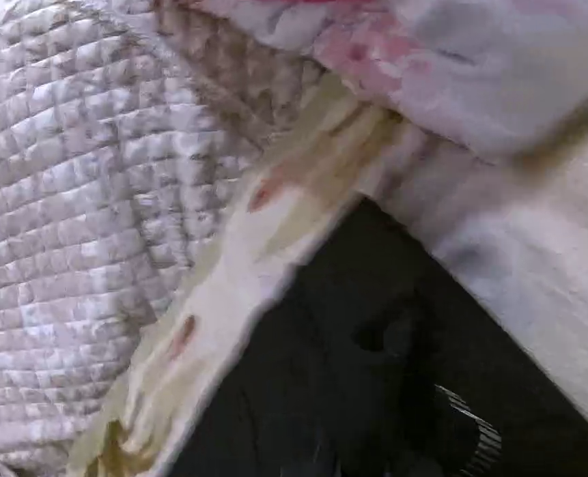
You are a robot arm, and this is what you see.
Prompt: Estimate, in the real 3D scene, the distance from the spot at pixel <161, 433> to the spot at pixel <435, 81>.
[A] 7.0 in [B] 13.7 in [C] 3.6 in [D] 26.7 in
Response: B

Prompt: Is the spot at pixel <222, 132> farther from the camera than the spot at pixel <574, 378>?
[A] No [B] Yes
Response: B

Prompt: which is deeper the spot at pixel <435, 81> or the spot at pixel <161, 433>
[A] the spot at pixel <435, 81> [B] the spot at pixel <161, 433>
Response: B

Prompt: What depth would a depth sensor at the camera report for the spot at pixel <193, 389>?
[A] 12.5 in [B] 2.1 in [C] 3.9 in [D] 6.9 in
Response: A

